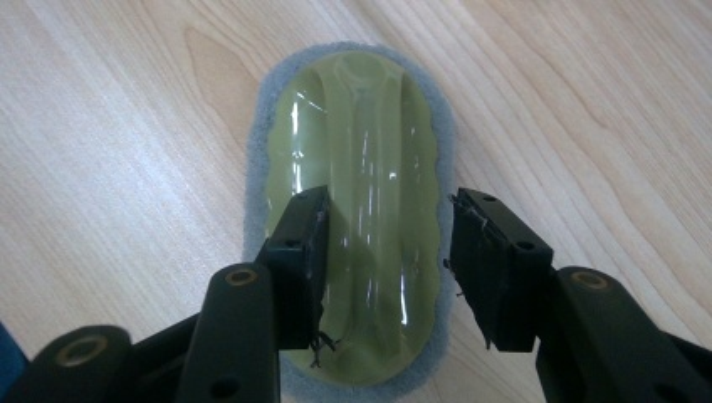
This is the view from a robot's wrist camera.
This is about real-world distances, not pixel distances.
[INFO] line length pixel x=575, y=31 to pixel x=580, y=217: 0.09m
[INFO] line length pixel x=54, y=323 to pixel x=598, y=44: 0.27m
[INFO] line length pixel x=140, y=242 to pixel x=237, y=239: 0.04m
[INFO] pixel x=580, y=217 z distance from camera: 0.17m
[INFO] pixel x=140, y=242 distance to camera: 0.15m
